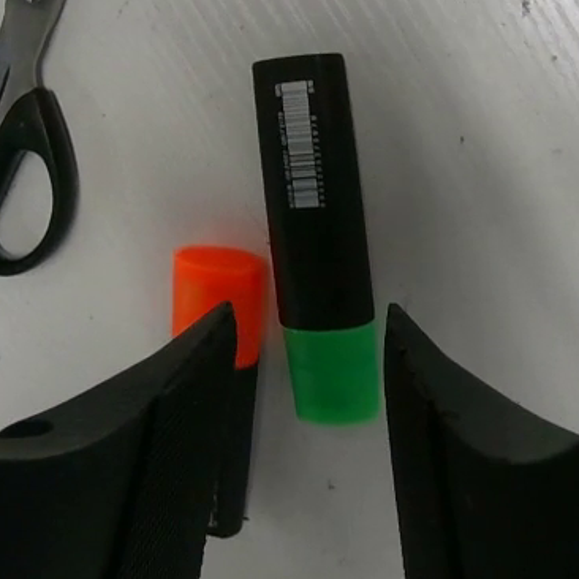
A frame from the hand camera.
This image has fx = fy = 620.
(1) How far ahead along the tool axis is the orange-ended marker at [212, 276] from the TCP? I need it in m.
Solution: Around 0.022 m
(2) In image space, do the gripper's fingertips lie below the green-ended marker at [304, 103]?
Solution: Yes
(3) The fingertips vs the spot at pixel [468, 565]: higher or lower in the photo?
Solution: Higher
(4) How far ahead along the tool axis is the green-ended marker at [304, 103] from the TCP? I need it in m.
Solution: Around 0.043 m
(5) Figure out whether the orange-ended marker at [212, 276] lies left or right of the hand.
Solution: Left
